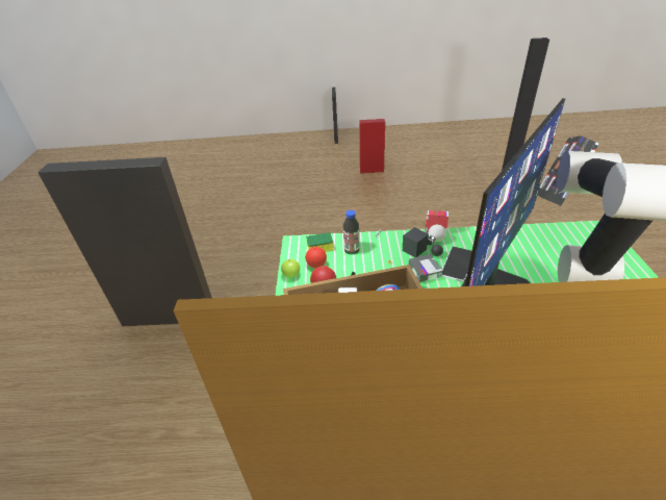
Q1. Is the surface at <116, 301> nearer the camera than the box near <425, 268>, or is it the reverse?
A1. the box near <425, 268>

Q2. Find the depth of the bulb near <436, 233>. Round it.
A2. It's about 1.4 metres away.

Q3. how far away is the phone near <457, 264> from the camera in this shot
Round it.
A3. Looks like 1.3 metres.

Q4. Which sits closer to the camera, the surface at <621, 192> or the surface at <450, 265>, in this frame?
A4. It looks like the surface at <621, 192> is nearer.

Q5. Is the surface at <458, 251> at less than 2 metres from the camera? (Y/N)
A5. Y

